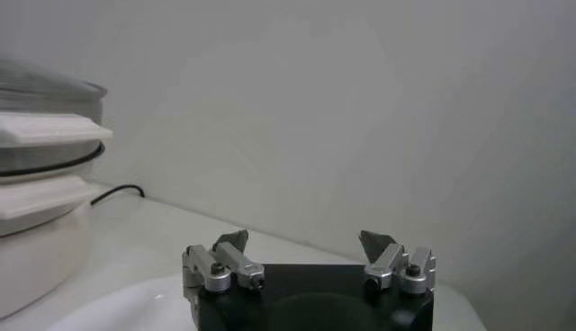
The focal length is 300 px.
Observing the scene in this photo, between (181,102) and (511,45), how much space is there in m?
0.561

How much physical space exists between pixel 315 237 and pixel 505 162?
0.338 metres

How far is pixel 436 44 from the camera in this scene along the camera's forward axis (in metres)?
0.458

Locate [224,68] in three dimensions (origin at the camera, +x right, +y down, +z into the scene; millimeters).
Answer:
(-124, -186, 555)

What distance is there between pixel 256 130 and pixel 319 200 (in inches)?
6.76

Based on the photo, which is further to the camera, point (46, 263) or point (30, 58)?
point (30, 58)

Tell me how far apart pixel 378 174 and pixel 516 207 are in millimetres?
221

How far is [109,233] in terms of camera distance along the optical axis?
463 millimetres

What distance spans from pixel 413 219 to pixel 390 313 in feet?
1.382

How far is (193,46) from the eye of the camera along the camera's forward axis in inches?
22.01

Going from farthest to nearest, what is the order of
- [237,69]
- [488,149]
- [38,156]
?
[237,69], [488,149], [38,156]

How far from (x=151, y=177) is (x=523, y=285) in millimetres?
715

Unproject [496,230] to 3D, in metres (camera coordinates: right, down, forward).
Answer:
(0.338, 0.102, 0.488)

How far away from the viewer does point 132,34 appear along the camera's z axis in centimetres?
57.8

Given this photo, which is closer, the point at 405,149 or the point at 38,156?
the point at 38,156

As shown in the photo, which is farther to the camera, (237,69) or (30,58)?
(30,58)

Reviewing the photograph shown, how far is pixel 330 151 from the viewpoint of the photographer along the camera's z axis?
52.7cm

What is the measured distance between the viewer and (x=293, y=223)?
568 mm

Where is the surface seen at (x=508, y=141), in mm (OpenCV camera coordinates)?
(338, -42, 460)

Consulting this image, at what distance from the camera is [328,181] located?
0.538 meters

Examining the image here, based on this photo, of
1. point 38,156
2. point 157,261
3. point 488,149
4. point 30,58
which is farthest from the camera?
point 30,58

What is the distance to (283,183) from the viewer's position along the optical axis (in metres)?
0.559

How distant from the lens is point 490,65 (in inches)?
17.57
